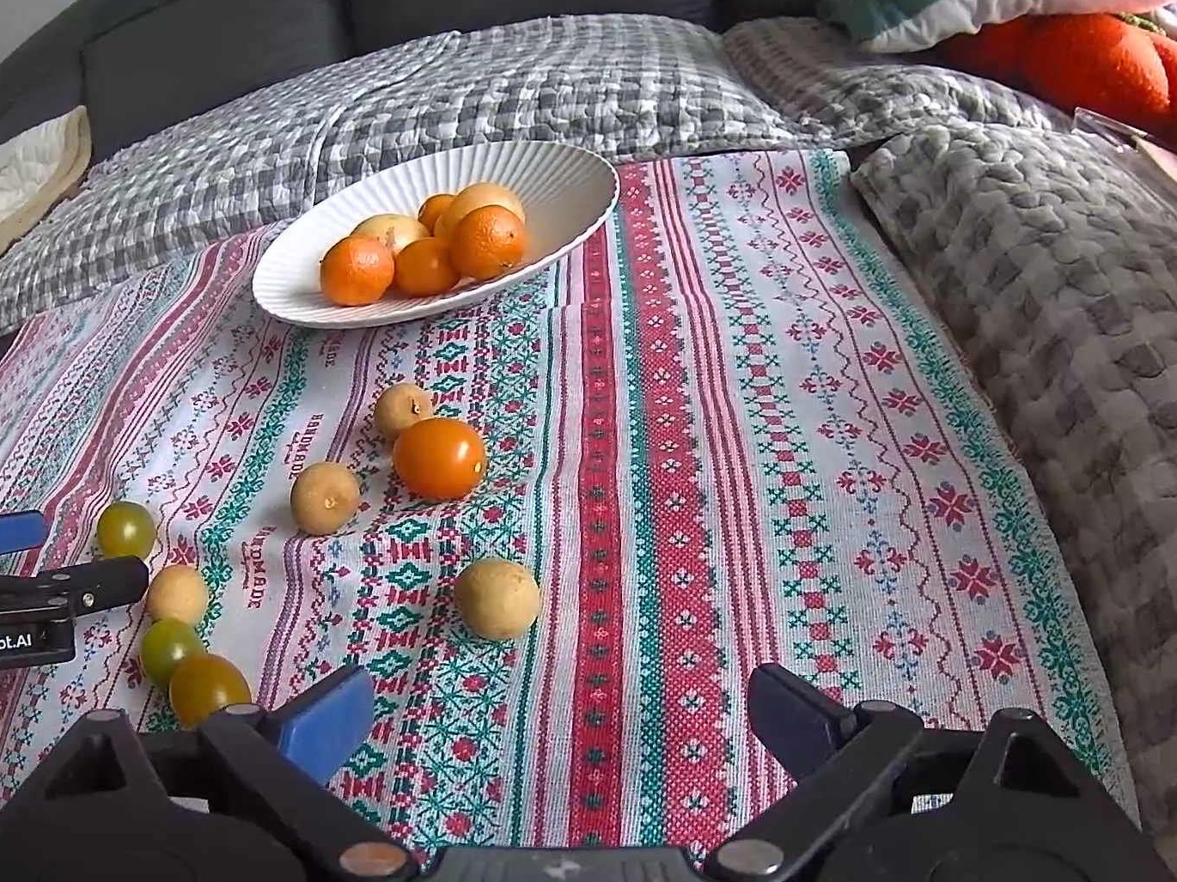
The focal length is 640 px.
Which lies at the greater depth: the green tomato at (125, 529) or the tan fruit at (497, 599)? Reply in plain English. Looking at the green tomato at (125, 529) and the tan fruit at (497, 599), the one further back is the green tomato.
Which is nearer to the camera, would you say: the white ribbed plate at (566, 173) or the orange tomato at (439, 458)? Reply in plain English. Looking at the white ribbed plate at (566, 173) and the orange tomato at (439, 458), the camera sits closer to the orange tomato.
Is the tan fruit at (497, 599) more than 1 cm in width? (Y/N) Y
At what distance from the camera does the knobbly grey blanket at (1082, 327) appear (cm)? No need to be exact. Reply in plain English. In camera coordinates, the knobbly grey blanket at (1082, 327) has a depth of 18 cm.
